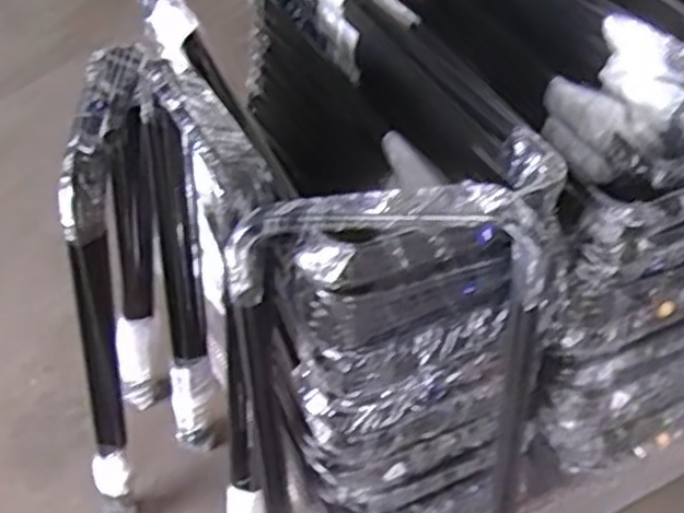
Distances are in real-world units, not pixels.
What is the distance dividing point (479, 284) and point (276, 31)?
795mm

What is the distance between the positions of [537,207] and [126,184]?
70.4 centimetres

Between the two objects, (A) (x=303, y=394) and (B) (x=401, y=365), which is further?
(A) (x=303, y=394)

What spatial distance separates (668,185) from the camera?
1.12 meters

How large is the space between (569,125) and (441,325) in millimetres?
451

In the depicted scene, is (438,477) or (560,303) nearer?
(560,303)

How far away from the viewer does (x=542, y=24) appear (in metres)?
1.60

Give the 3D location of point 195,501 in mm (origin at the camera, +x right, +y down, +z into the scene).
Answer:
(-290, 484, 1571)

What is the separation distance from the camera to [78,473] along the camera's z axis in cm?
157.6

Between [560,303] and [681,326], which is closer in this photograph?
[560,303]

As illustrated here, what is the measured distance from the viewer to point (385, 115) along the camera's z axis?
150.2 centimetres

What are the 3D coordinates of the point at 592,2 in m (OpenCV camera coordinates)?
(0.478, -0.485, 1.541)

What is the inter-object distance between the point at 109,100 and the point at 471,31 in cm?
90.4

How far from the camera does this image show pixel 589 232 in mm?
1097

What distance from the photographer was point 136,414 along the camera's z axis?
67.87 inches

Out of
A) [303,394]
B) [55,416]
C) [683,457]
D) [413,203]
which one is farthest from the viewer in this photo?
[55,416]

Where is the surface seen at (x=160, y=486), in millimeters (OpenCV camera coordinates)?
(-371, 470, 1625)

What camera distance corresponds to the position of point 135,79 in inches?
44.29

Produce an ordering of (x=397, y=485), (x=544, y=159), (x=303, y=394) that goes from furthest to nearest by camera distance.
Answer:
(x=397, y=485), (x=303, y=394), (x=544, y=159)

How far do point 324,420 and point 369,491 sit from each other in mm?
208

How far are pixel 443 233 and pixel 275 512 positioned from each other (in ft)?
1.65

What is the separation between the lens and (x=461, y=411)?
3.876ft

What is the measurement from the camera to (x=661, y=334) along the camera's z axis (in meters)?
1.32
